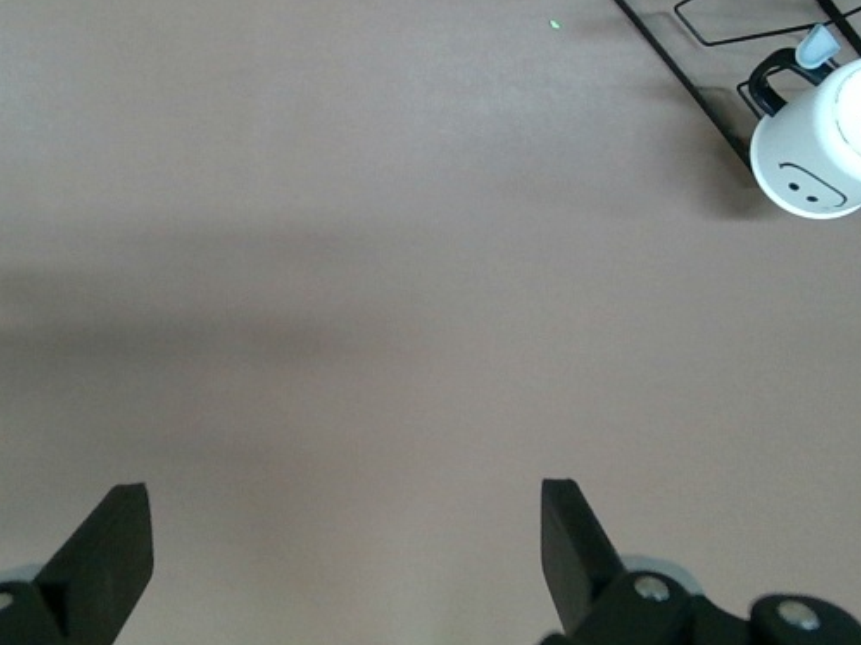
The mug is located 0.426 metres from the end effector's fingertips.
